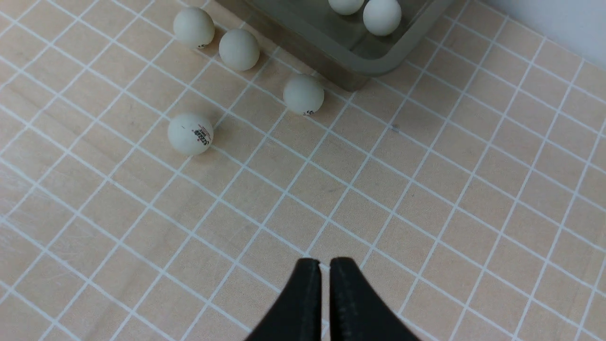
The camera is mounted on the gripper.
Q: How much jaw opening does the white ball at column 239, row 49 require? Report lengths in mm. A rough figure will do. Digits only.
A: 40
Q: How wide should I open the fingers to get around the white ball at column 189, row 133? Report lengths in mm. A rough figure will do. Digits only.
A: 39
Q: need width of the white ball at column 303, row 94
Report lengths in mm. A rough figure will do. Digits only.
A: 39
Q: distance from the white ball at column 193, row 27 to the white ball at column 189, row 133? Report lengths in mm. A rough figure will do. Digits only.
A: 116
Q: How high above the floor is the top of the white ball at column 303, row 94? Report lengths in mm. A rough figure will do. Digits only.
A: 32
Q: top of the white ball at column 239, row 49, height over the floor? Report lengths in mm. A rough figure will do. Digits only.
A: 36
